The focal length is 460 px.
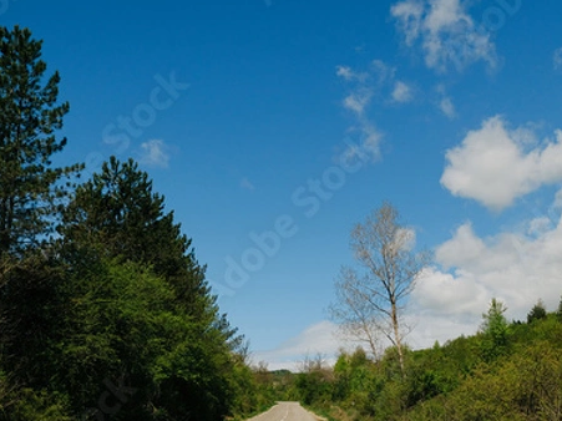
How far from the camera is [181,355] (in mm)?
26150

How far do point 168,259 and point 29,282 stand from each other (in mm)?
16779

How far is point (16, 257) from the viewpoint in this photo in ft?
52.1

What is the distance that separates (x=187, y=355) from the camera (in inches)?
1062

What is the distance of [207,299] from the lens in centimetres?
3965

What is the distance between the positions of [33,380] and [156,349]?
307 inches

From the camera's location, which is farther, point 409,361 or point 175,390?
point 175,390

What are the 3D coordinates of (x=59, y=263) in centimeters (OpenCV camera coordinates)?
(-793, 192, 1694)

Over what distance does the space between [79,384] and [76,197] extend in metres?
6.96

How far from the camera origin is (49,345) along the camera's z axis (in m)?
16.2

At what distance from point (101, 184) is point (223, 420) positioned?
25.5 m

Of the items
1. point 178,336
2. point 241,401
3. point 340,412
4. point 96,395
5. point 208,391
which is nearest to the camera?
point 96,395

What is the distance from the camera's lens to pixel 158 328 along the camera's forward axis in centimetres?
2467

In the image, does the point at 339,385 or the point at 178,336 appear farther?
the point at 339,385

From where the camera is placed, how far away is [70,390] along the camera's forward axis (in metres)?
16.8

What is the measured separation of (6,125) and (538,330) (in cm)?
2915

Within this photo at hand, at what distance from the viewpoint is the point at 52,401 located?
49.4 feet

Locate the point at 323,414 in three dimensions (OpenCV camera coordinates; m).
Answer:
(4.70, 22.47, 49.57)

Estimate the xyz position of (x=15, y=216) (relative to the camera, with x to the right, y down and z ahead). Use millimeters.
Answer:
(-9097, 213, 16387)

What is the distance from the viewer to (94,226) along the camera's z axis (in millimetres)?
28127

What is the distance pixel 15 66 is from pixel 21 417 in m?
12.0

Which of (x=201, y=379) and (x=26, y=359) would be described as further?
(x=201, y=379)

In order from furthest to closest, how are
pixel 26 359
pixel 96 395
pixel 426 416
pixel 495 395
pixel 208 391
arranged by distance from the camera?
pixel 208 391
pixel 96 395
pixel 26 359
pixel 426 416
pixel 495 395
